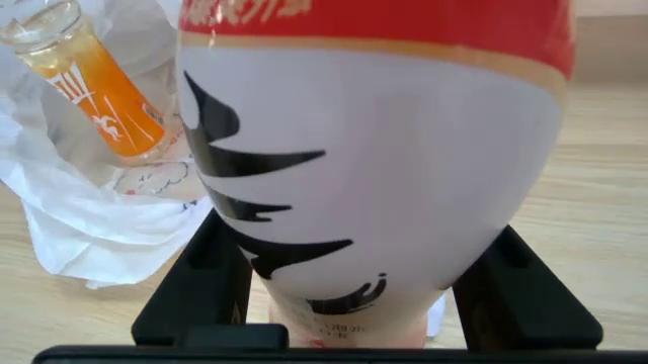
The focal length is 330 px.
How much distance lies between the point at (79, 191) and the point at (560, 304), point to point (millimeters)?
381 millimeters.

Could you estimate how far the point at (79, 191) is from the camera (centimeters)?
32.1 centimeters.

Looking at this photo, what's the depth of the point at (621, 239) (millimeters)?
266 millimeters.

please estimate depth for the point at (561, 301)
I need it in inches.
2.7 inches.

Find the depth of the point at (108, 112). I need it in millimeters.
337 millimeters.

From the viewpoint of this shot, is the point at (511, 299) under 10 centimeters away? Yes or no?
Yes.

